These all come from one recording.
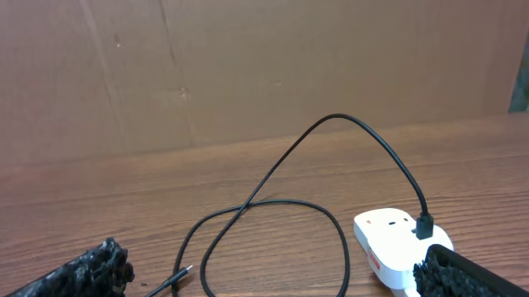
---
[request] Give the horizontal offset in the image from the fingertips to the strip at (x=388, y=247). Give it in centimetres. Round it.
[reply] 10 centimeters right
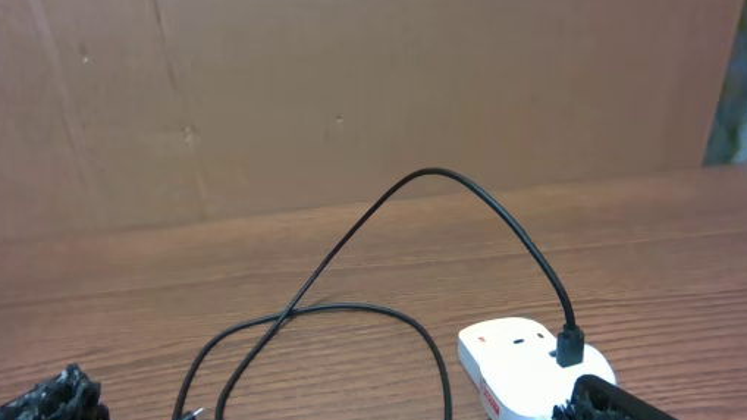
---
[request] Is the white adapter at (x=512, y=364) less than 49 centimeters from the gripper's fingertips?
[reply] yes
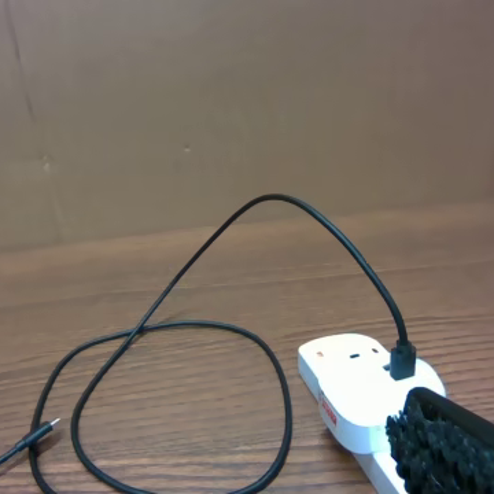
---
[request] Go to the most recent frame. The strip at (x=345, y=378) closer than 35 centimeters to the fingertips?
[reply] yes
